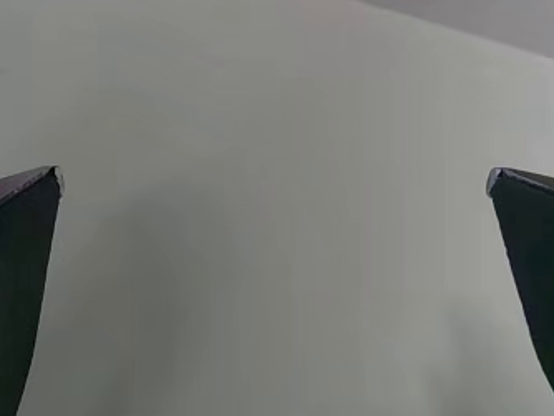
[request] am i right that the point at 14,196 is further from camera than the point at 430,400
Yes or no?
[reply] no
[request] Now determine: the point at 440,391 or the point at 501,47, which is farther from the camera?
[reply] the point at 501,47
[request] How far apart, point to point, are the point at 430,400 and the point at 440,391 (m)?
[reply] 0.003m
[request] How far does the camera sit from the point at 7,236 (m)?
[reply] 0.077m
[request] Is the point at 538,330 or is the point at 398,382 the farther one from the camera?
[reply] the point at 398,382
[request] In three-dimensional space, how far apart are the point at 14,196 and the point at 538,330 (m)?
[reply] 0.073m
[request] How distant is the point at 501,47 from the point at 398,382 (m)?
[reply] 0.204m
